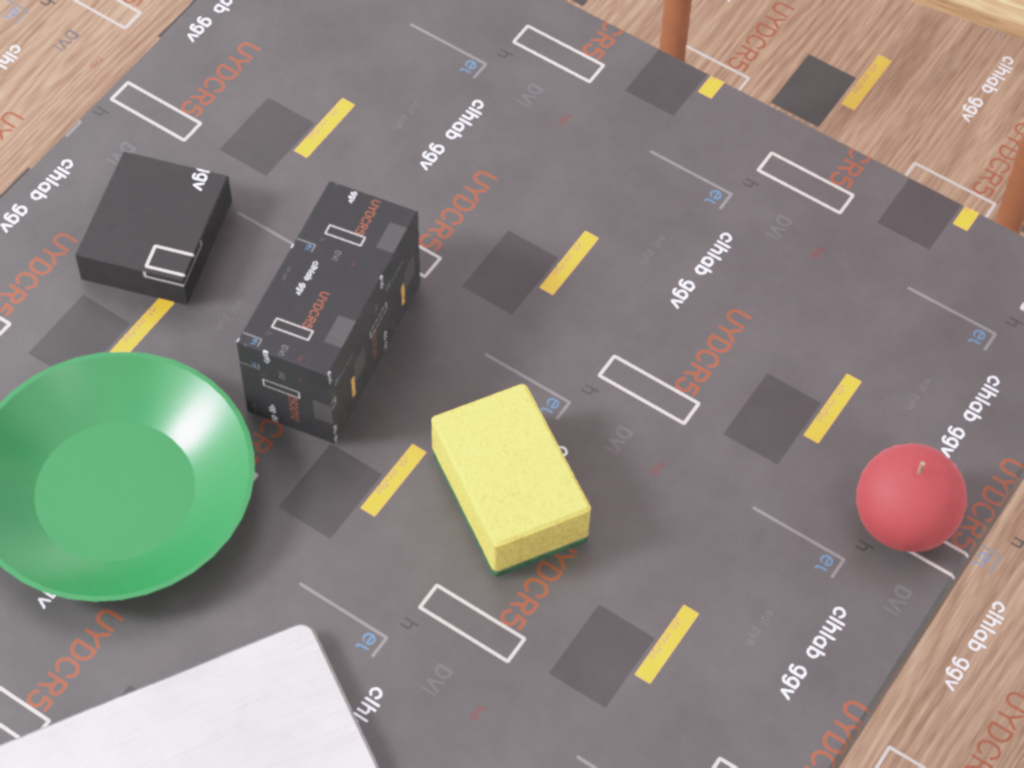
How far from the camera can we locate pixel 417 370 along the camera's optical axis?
1367 mm

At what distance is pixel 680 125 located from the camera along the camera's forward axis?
1468 millimetres

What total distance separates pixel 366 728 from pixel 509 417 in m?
0.19

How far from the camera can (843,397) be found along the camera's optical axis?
1.36 m

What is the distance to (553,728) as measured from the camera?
4.091 ft

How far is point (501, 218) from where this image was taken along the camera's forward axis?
1.43m

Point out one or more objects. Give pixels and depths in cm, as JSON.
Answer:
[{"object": "plate", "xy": [118, 475], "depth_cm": 132.2}]

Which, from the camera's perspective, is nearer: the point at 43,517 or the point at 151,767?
the point at 151,767

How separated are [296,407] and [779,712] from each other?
32.1 centimetres

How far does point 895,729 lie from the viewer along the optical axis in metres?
2.23

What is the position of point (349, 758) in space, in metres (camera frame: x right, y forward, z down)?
(-0.086, 1.223, 0.198)

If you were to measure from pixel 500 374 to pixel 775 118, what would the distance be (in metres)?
0.26

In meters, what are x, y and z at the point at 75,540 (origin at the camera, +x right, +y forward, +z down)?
(-0.245, 1.299, 0.088)

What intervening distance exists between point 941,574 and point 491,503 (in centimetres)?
25.7

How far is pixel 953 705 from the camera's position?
225.0 centimetres

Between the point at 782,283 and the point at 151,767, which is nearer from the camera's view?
the point at 151,767

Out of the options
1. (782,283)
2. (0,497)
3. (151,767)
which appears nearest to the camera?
(151,767)

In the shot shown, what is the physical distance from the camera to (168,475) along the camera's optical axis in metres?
1.32
